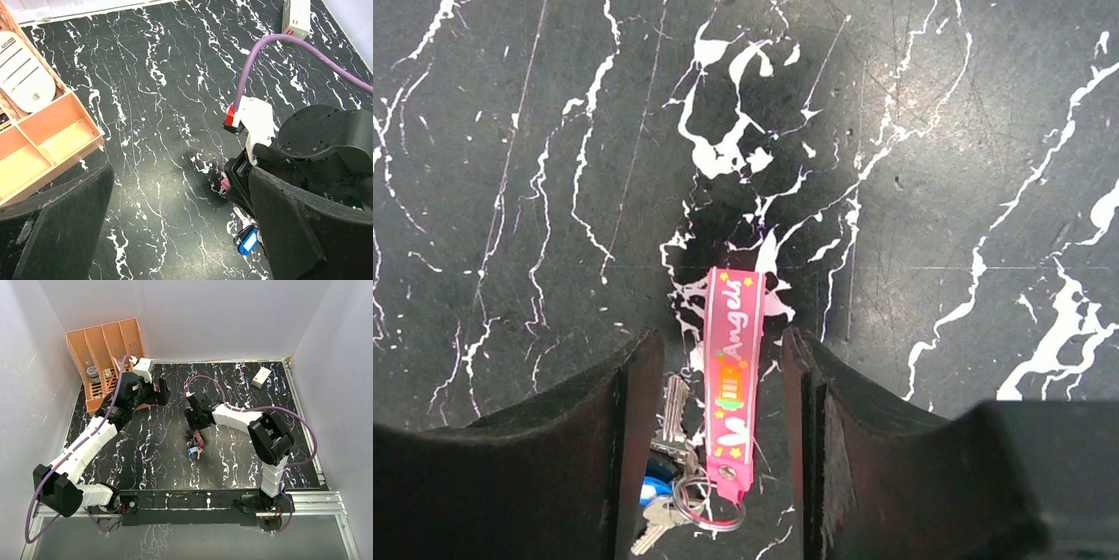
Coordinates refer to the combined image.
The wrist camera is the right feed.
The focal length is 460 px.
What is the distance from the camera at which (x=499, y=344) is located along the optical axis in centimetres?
18.1

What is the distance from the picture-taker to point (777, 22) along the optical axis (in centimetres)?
12.7

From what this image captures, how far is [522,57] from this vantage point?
13.8 centimetres

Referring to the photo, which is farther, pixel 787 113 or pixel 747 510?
pixel 747 510

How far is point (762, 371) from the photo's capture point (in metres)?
0.17

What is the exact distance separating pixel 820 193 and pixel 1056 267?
0.258ft

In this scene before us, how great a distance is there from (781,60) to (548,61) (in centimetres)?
7.1

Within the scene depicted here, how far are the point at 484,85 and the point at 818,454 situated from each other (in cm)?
14.6

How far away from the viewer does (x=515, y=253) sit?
0.539ft

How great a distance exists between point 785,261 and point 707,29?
0.07 m

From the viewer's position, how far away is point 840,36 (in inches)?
4.98

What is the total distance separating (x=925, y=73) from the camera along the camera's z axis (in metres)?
0.13

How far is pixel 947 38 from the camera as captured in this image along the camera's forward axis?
0.406 ft

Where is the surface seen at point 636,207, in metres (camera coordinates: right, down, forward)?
(-0.036, -0.026, 0.152)

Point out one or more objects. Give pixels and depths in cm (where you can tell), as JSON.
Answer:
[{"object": "pink strap", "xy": [732, 373], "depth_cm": 15.4}, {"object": "blue tag", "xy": [652, 490], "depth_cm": 19.1}, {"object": "metal split ring", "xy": [706, 509]}]

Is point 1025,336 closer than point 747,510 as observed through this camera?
Yes

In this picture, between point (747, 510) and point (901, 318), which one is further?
point (747, 510)

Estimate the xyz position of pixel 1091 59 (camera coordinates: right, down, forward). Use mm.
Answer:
(92, -60, 122)
